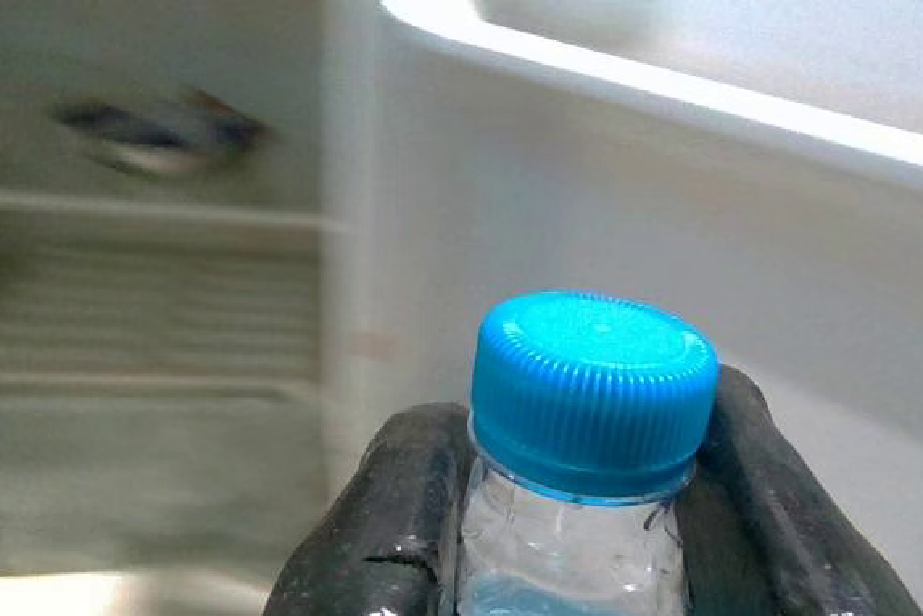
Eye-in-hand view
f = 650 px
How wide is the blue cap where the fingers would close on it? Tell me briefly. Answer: Around 0.028 meters across.
